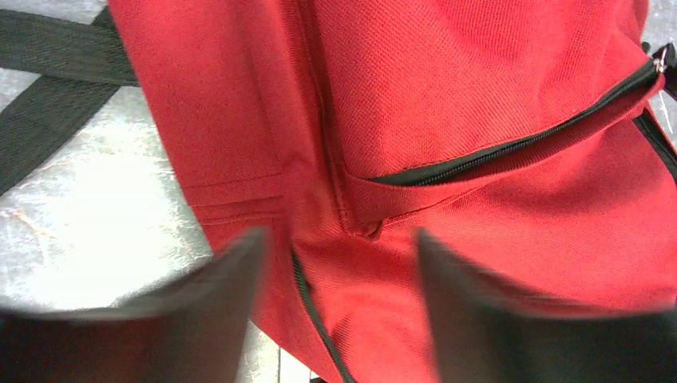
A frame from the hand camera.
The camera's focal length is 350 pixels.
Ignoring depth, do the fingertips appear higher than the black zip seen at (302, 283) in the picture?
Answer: Yes.
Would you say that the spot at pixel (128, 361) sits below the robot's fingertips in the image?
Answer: Yes.
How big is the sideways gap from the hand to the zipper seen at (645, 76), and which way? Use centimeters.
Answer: Right 16.6 centimetres.
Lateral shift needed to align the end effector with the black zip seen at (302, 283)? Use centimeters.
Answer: Left 1.8 centimetres.
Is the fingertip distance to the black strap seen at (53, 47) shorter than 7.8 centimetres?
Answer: No.
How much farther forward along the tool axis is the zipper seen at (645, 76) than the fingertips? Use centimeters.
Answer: 8.5 centimetres.
